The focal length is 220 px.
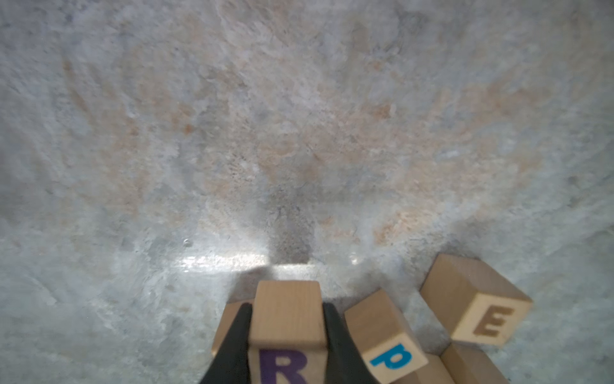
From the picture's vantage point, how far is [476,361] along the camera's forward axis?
145 millimetres

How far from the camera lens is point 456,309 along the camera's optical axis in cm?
11.1

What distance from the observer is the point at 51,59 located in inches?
3.72

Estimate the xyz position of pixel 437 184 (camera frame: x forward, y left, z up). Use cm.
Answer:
(11.5, -7.6, 0.4)

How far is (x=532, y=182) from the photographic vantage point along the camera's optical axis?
0.377ft

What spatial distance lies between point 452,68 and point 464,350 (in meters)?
0.171

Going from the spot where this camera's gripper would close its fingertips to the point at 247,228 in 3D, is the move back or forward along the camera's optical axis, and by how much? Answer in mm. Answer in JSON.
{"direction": "forward", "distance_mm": 27}

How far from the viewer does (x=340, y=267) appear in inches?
5.17

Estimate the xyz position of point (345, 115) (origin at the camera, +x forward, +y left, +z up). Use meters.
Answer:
(0.103, -0.024, 0.034)

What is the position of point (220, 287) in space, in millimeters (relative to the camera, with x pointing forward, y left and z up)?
(136, 48, -56)

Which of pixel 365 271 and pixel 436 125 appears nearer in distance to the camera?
pixel 436 125

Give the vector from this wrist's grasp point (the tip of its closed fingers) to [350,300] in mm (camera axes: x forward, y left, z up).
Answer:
(44, -35, -15)

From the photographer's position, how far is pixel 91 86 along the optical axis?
0.098 m

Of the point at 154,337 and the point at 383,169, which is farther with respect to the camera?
the point at 154,337

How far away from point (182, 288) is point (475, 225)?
7.06 inches

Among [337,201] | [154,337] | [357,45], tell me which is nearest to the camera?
[357,45]

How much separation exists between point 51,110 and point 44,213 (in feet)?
0.180

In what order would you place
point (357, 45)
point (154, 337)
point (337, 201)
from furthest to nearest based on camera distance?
point (154, 337), point (337, 201), point (357, 45)

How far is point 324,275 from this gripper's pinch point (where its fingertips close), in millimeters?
42

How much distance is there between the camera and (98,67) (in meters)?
0.096

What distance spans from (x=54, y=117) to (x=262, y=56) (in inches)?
4.07

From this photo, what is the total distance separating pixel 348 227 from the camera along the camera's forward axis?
12.2 centimetres

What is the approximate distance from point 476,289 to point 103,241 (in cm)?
20.0

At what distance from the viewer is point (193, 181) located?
0.371 ft

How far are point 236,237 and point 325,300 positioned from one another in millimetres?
69

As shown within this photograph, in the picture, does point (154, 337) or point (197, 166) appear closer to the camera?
point (197, 166)

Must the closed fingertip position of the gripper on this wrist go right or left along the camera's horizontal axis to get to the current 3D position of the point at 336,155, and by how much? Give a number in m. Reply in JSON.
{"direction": "right", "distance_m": 0.020}
